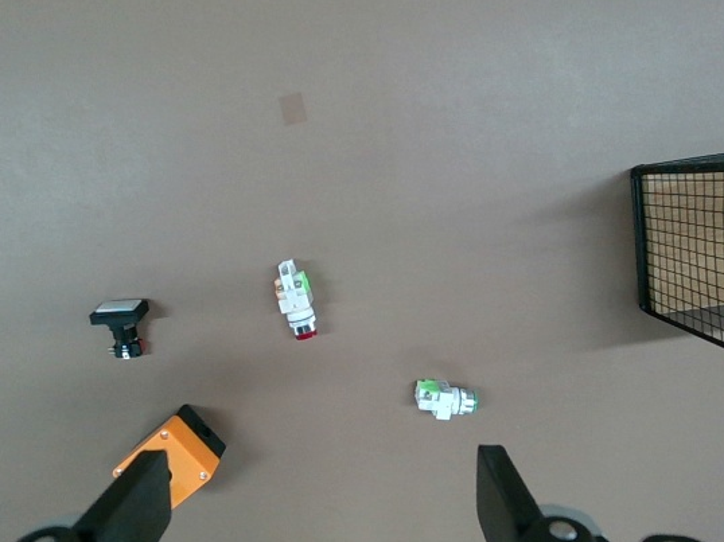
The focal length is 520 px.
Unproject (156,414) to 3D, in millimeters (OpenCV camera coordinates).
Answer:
(-232, 163, 589)

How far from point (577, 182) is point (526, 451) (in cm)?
30.6

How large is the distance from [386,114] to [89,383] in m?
0.44

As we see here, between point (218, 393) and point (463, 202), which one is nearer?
point (463, 202)

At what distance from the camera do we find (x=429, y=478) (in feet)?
1.98

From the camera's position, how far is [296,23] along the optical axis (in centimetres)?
51.5

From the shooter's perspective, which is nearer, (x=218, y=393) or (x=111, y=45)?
(x=111, y=45)

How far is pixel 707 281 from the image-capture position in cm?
46.5

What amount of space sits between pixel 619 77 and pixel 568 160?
9.6 cm

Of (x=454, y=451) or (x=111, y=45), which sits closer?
(x=111, y=45)

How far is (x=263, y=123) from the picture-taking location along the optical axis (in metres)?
0.53

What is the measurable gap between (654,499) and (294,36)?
0.65 meters

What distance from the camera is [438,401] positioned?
549mm

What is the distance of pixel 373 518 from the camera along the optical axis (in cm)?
61.2

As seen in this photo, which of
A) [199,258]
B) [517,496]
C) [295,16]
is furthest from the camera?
[199,258]

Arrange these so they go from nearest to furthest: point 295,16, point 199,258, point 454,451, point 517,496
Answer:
point 517,496
point 295,16
point 199,258
point 454,451

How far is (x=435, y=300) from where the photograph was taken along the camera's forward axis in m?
0.57

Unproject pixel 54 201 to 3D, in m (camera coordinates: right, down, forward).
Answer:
(-0.326, -0.074, 0.546)

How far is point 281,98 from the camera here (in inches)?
20.80

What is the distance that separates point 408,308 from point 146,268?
11.27 inches

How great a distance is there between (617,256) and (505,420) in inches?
8.59

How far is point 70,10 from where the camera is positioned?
51.2 centimetres

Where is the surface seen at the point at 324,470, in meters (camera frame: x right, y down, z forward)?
(-0.043, 0.229, 0.601)
